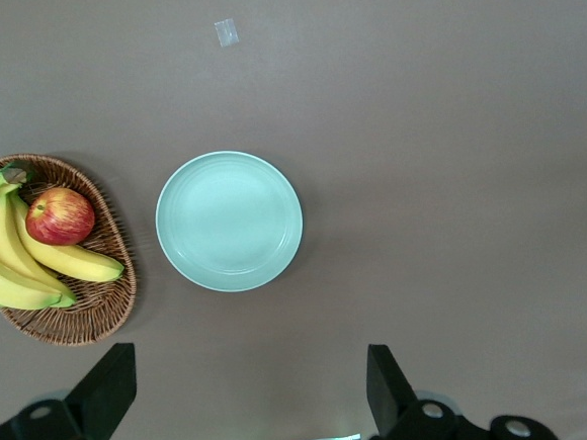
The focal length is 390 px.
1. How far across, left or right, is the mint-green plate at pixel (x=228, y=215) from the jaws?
Approximately 5.9 cm to the left.
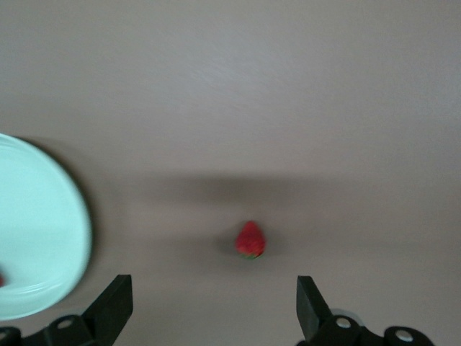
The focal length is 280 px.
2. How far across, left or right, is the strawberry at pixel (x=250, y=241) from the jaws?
Approximately 2.8 cm to the right.
